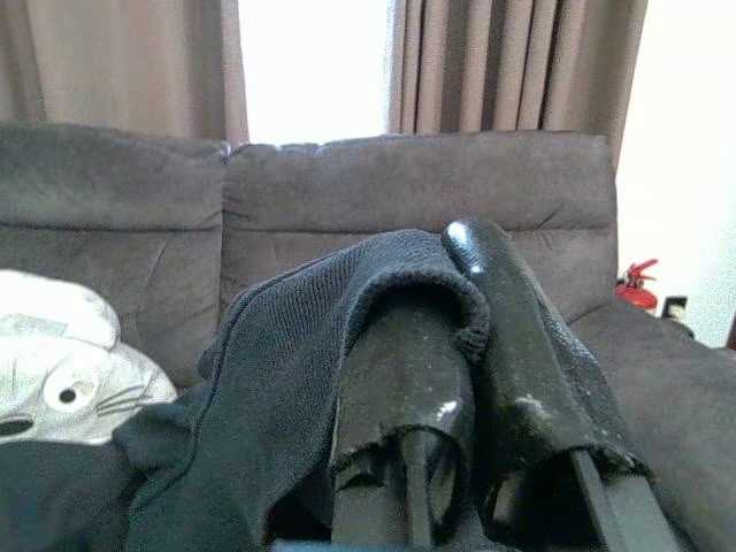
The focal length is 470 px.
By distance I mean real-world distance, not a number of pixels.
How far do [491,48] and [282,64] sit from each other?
53.2 centimetres

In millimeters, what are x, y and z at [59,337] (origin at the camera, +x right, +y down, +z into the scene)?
(-416, 90, 622)

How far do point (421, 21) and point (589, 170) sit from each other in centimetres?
54.9

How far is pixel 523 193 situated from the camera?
3.235 ft

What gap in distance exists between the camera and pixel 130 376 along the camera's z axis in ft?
2.189

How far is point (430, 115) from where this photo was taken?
3.959ft

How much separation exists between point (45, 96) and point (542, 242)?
3.968ft

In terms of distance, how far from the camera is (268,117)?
1.206 m

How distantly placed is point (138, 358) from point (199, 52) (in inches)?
31.39

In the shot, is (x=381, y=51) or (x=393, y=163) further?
(x=381, y=51)

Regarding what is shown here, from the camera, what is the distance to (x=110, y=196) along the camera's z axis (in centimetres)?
91.2

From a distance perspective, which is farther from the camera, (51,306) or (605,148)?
(605,148)

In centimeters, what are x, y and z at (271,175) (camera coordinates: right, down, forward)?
(-20.2, -19.5, 96.5)

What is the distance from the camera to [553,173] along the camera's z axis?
3.268ft

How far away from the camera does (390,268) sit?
2.69 inches

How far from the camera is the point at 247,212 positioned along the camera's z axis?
961 millimetres

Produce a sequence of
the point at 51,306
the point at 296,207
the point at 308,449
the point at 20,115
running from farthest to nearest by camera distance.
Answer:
1. the point at 20,115
2. the point at 296,207
3. the point at 51,306
4. the point at 308,449
